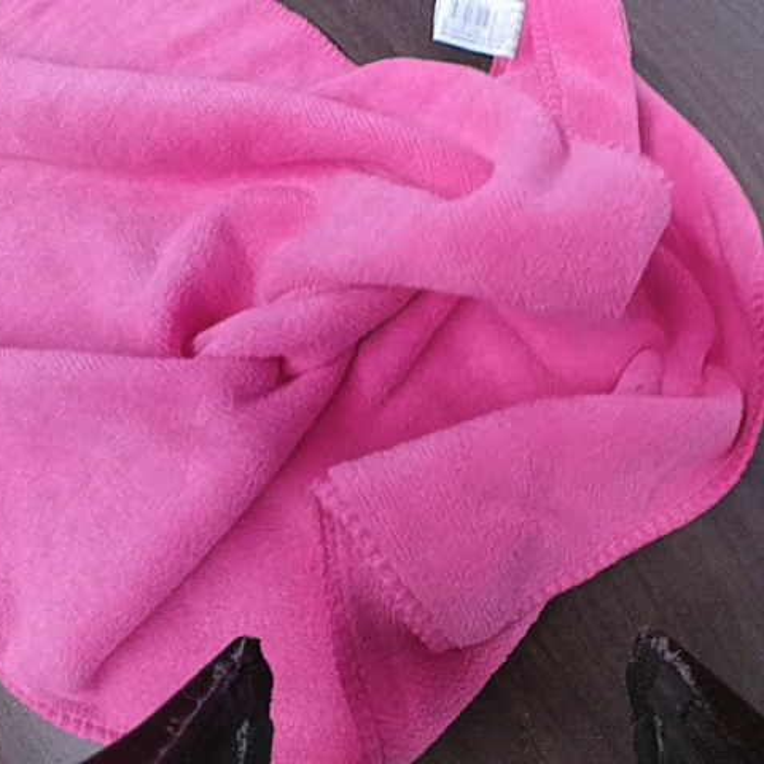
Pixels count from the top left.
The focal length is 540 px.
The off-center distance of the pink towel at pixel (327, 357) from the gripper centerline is 0.027 m to the left.
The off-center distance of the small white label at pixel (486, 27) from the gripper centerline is 0.014 m to the right.
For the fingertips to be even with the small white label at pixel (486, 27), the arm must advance 0.140 m.
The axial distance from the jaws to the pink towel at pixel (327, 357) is 0.048 m.
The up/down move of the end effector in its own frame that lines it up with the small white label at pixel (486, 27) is 0.136 m up.
